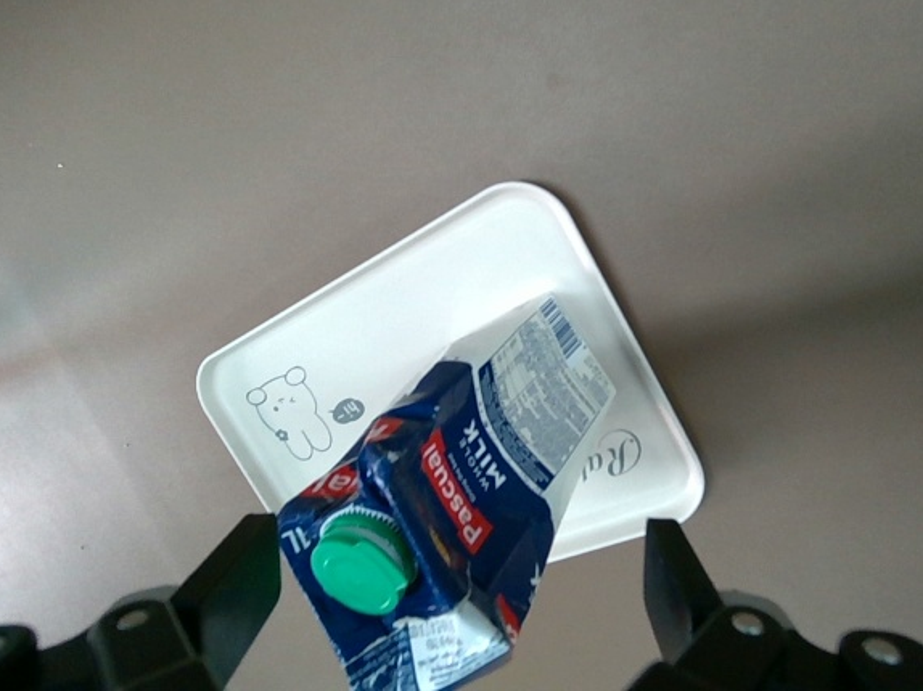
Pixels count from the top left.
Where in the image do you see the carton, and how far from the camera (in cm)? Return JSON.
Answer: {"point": [449, 523], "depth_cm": 22}
